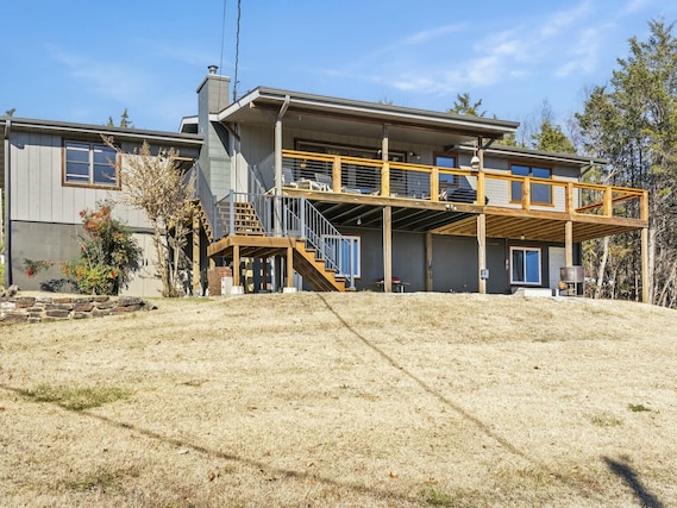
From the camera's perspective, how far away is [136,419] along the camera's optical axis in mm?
8020

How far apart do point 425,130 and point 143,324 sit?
9.92 metres

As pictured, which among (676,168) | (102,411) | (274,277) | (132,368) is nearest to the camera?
(102,411)

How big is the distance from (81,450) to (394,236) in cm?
1567

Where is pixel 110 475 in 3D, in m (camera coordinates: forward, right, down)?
(6.29, -1.94, 1.88)

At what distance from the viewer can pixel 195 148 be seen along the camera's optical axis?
2015 centimetres

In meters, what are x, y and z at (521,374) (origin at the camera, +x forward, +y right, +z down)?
(11.12, 2.72, 1.78)

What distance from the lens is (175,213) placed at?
1864 cm

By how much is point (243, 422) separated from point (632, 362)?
7.40 m

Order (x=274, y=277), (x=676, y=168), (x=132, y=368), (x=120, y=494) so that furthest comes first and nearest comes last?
(x=676, y=168), (x=274, y=277), (x=132, y=368), (x=120, y=494)

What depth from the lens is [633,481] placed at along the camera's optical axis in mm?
7191

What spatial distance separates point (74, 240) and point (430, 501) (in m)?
14.6

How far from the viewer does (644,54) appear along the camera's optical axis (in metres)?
35.9

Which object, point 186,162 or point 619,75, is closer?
point 186,162

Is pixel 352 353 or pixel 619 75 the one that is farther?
pixel 619 75

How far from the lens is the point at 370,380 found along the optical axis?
33.6 ft

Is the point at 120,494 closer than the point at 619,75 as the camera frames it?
Yes

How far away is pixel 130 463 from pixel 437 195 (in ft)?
45.5

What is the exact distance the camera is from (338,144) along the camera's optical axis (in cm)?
2077

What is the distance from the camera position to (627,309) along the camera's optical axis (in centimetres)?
1748

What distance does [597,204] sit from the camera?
76.5 feet

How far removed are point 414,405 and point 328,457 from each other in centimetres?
229

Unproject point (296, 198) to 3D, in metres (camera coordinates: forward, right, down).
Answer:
(17.16, -0.96, -1.29)
